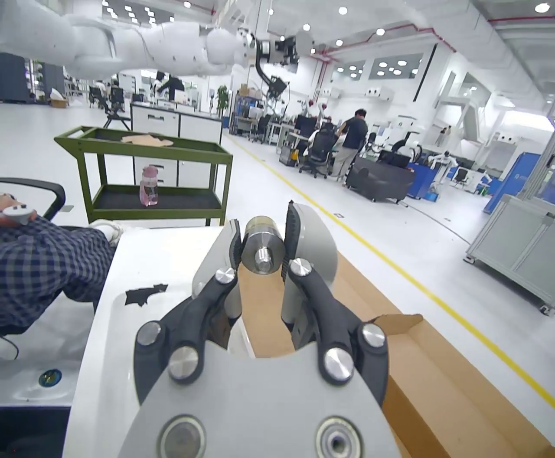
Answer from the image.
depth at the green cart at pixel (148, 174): 1.1m
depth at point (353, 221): 2.4m
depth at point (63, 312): 0.9m
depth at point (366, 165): 3.4m
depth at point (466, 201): 4.4m
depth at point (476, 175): 4.7m
